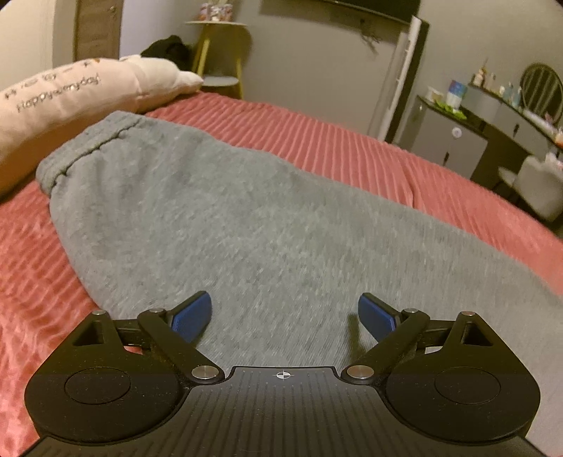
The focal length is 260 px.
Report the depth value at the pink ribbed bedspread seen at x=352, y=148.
The pink ribbed bedspread seen at x=352, y=148 sits about 0.406 meters away.
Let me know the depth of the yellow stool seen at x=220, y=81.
Close to 1.599 meters.
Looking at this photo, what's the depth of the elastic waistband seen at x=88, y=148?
That's 0.209 meters.
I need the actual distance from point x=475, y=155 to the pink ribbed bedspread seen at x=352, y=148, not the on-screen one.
I get 1.260 meters.
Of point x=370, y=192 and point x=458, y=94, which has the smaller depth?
point x=370, y=192
